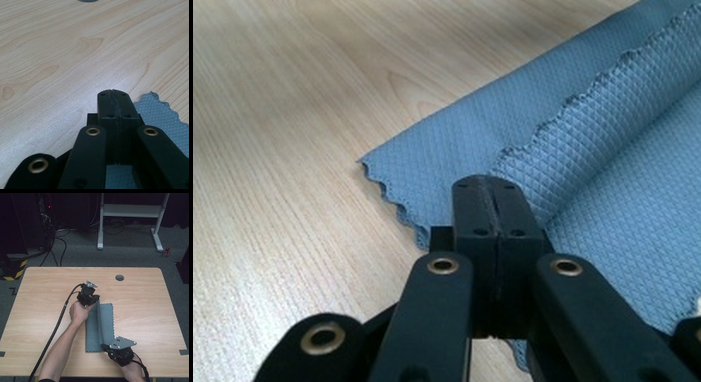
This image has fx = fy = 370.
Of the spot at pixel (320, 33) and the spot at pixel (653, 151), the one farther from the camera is the spot at pixel (320, 33).
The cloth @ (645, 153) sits 16.5 cm from the camera.
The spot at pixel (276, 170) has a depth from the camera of 16.7 cm.
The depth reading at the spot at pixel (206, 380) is 11.6 cm.
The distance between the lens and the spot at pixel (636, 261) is 13.5 cm.
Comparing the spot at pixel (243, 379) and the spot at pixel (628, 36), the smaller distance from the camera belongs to the spot at pixel (243, 379).
